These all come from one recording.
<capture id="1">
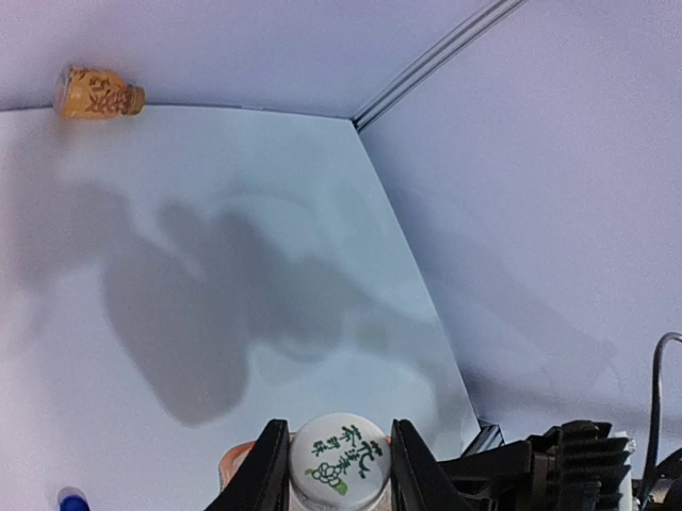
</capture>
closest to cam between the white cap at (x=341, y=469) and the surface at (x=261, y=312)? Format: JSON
{"estimate": "white cap at (x=341, y=469)"}

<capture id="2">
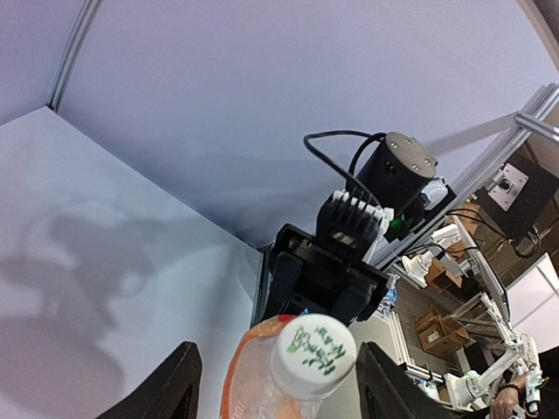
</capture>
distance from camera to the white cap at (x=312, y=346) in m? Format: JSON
{"estimate_m": 0.094}

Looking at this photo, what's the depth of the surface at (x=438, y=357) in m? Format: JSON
{"estimate_m": 2.654}

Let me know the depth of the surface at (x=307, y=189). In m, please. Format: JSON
{"estimate_m": 0.721}

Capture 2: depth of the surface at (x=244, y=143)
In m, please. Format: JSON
{"estimate_m": 0.670}

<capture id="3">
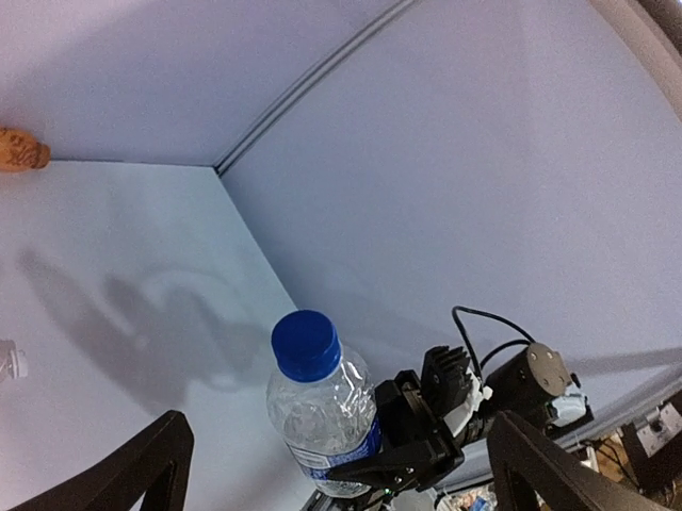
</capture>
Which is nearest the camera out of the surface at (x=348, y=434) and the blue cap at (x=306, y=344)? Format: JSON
{"estimate": "blue cap at (x=306, y=344)"}

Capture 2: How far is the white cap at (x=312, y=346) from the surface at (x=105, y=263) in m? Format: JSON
{"estimate_m": 0.469}

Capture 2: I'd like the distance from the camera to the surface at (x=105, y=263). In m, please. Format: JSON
{"estimate_m": 0.445}

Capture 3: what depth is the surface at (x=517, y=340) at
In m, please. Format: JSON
{"estimate_m": 0.540}

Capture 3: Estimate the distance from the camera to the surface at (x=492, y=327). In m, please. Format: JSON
{"estimate_m": 0.694}

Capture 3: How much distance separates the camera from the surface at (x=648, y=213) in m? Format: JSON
{"estimate_m": 0.540}

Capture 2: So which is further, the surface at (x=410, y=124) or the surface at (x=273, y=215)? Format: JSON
{"estimate": "surface at (x=273, y=215)"}

